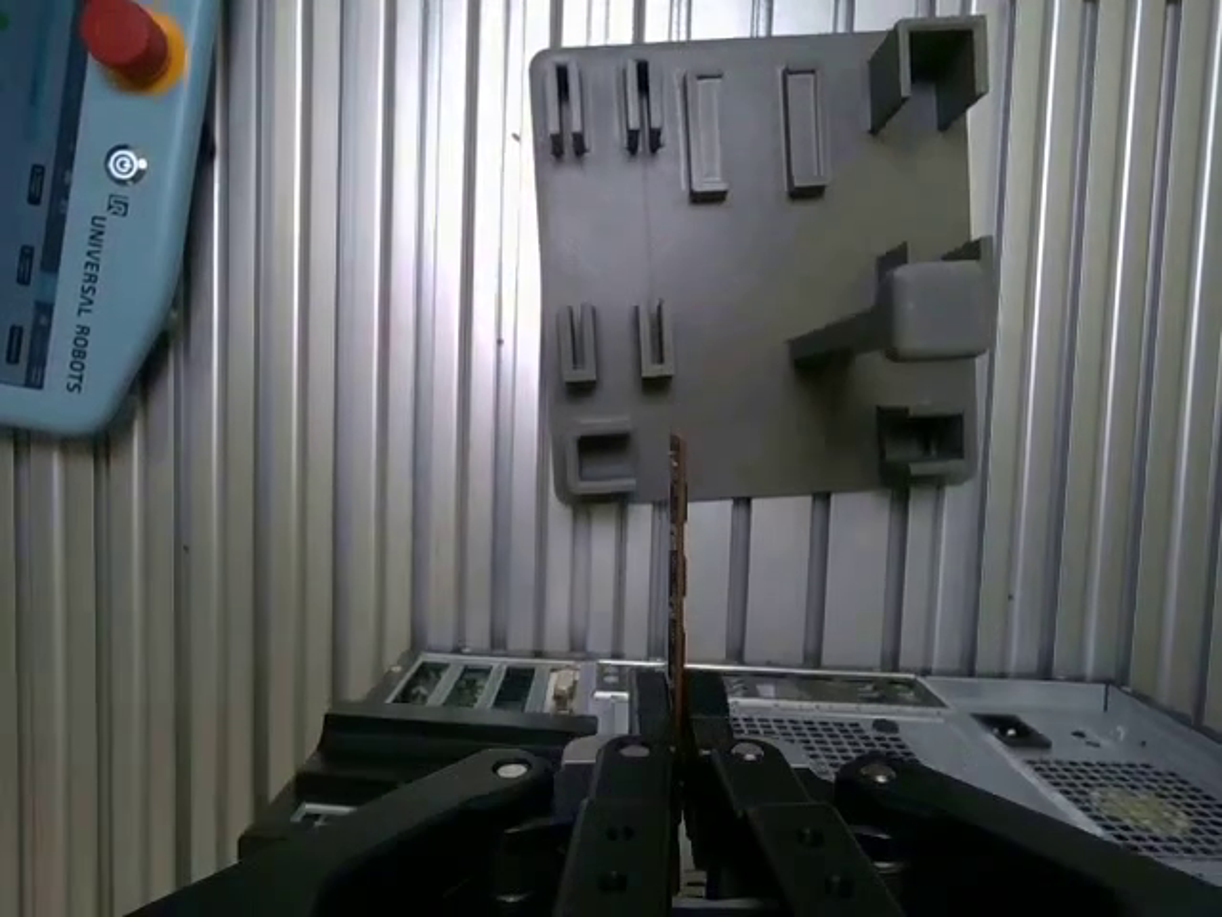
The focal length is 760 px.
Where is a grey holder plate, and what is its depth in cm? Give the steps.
Position in the image: (736, 190)
Opposite edges: (757, 41), (775, 496)
Size in the image = √((775 - 757)² + (496 - 41)²) = 455 px
True size ≈ 21.4 cm
Distance = focal length × true size / size in the image = 760 × 21.4 / 455 = 35.7 cm
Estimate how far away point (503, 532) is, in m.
0.373
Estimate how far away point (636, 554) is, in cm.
37.4
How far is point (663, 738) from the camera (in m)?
0.127
